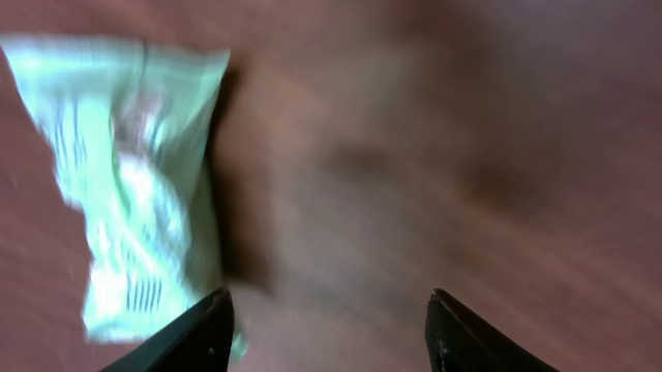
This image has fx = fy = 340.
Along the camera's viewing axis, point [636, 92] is 9.2 centimetres out.
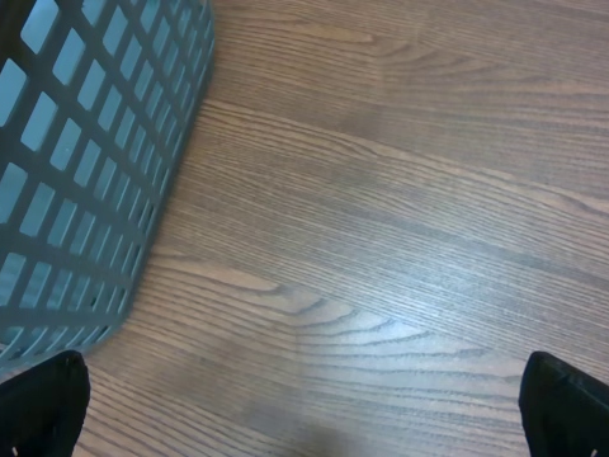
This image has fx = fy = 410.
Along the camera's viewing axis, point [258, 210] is 38.9 centimetres out.
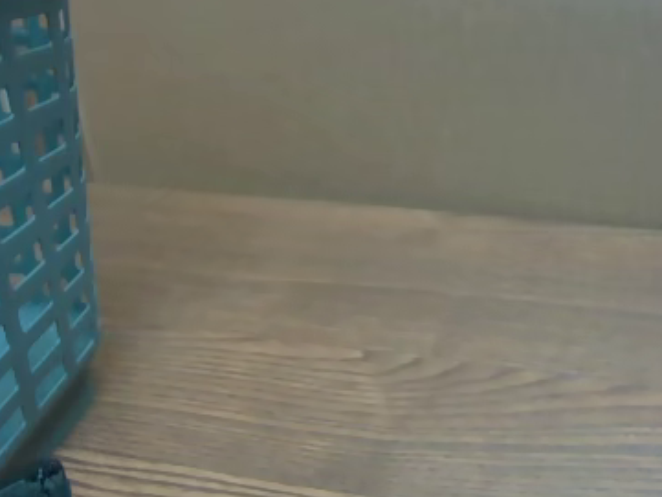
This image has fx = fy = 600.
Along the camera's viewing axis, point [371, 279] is 49.5 centimetres out.
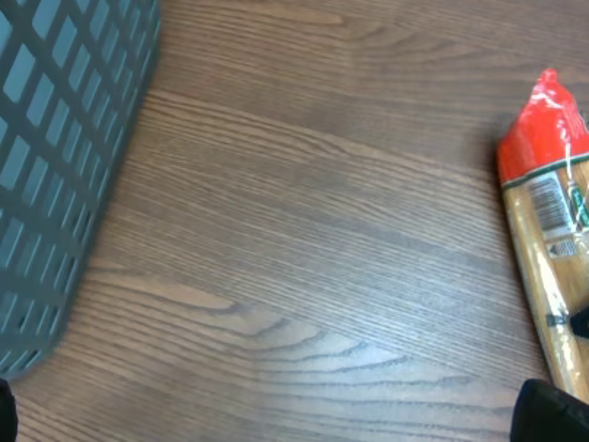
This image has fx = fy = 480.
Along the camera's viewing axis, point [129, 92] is 36.3 centimetres out.
